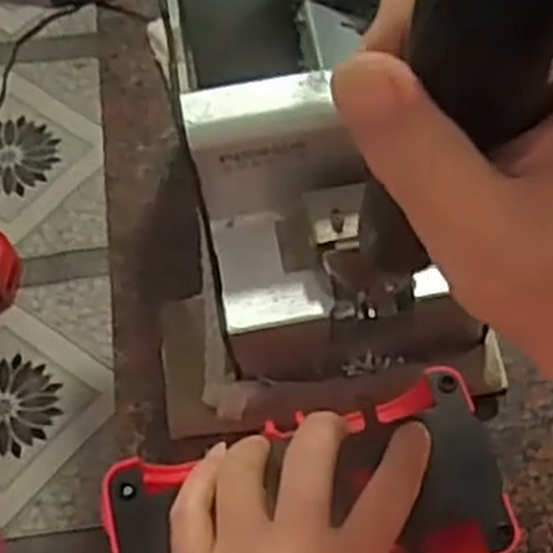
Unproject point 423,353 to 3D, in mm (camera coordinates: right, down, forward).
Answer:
(72, 38, 455)

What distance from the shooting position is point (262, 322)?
0.406 m

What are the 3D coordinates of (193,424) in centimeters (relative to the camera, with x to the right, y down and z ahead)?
(-4.1, 7.4, 46.7)

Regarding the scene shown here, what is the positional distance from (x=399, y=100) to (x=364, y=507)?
0.186 m

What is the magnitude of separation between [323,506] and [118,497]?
0.286 ft

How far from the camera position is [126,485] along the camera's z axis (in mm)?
375

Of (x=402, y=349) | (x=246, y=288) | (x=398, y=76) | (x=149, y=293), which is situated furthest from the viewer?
(x=149, y=293)

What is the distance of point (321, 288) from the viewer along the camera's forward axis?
409 millimetres

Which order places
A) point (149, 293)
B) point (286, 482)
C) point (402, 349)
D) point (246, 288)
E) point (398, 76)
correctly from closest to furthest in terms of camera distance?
point (398, 76) < point (286, 482) < point (246, 288) < point (402, 349) < point (149, 293)

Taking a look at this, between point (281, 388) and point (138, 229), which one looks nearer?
point (281, 388)

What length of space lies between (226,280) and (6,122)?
1117 millimetres

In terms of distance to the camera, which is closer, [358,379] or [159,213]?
[358,379]

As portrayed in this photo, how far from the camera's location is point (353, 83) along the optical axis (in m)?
0.191

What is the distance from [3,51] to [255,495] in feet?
4.074

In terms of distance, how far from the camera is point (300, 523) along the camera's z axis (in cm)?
33.5

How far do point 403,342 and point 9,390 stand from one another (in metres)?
0.893

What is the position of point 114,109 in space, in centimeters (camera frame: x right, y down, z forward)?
(-9.6, -9.9, 56.8)

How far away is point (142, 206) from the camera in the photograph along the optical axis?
53.7cm

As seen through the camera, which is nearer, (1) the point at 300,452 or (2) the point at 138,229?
(1) the point at 300,452

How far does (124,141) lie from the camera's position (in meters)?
0.556

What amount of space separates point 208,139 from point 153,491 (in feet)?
0.471

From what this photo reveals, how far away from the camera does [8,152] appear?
142.1 cm

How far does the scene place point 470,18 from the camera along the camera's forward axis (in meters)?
0.188
